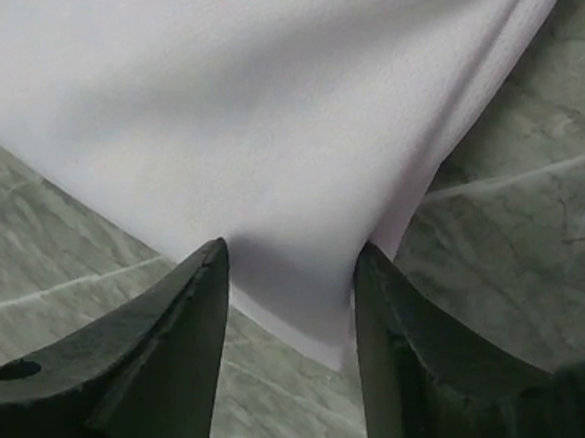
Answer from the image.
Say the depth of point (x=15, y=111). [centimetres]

around 17.0 cm

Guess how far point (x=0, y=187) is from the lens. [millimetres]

around 236 mm

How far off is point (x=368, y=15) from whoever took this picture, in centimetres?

around 11.1 cm

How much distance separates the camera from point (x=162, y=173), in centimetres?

around 15.5 cm

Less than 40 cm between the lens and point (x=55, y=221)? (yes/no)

yes

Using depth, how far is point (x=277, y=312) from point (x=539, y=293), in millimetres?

around 62 mm

